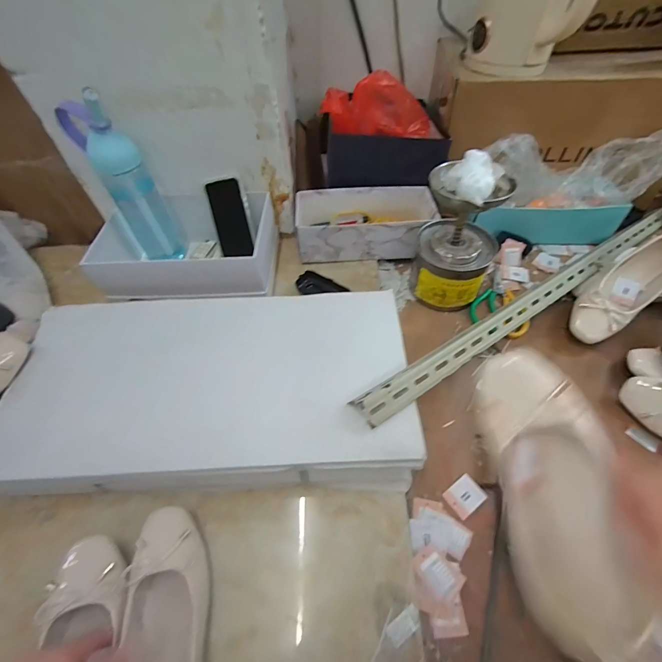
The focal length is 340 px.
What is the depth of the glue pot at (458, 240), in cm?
59.6
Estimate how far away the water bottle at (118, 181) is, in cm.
63.9
